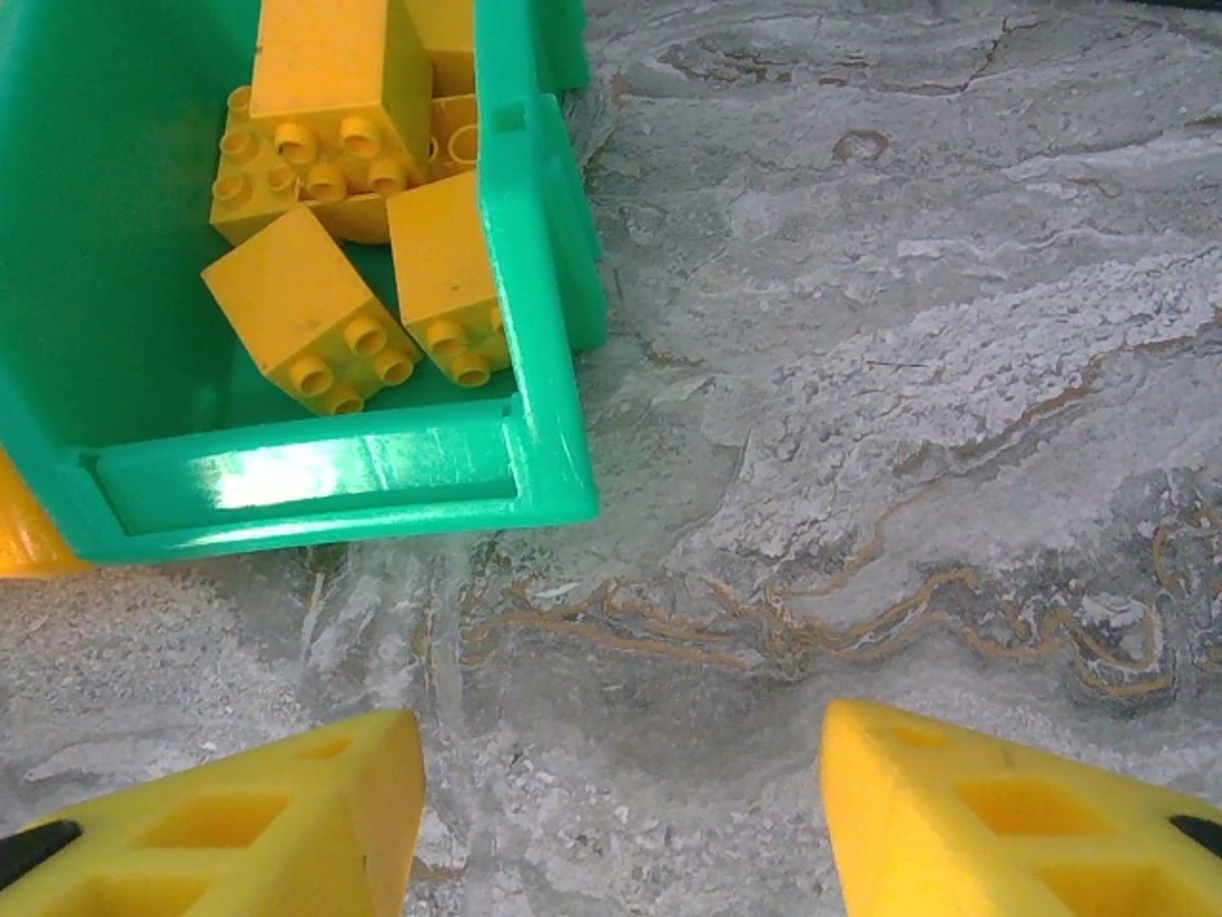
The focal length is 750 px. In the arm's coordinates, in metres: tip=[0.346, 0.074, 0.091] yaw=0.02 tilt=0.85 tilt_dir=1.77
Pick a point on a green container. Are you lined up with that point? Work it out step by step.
Green container: pixel (121, 463)
Where the gripper would land if it went straight down: (692, 751)
Offset right in the image ≈ -0.111 m
Offset up in the image ≈ 0.058 m
Image right, in the arm's axes = (cos(yaw), sin(yaw)) = (cos(0.02), sin(0.02)) = (1.000, 0.020)
Image up, in the arm's axes = (-sin(yaw), cos(yaw)) = (-0.020, 1.000)
Move = offset right × image right + offset up × image up = -0.111 × (1.000, 0.020) + 0.058 × (-0.020, 1.000) = (-0.112, 0.056) m
Goal = tip + move = (0.346, 0.074) + (-0.112, 0.056) = (0.234, 0.130) m
Length of the move = √((-0.112)² + 0.056²) = 0.125 m
Lined up (within 0.02 m)? 0.125 ≥ 0.02, so no
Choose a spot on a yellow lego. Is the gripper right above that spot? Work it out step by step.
Yellow lego: pixel (316, 329)
Where the gripper would land if it went straight down: (692, 751)
Offset right in the image ≈ -0.077 m
Offset up in the image ≈ 0.093 m
Image right, in the arm's axes = (cos(yaw), sin(yaw)) = (cos(0.02), sin(0.02)) = (1.000, 0.020)
Image up, in the arm's axes = (-sin(yaw), cos(yaw)) = (-0.020, 1.000)
Move = offset right × image right + offset up × image up = -0.077 × (1.000, 0.020) + 0.093 × (-0.020, 1.000) = (-0.079, 0.091) m
Goal = tip + move = (0.346, 0.074) + (-0.079, 0.091) = (0.267, 0.165) m
Length of the move = √((-0.079)² + 0.091²) = 0.121 m
Lined up (within 0.02 m)? 0.121 ≥ 0.02, so no
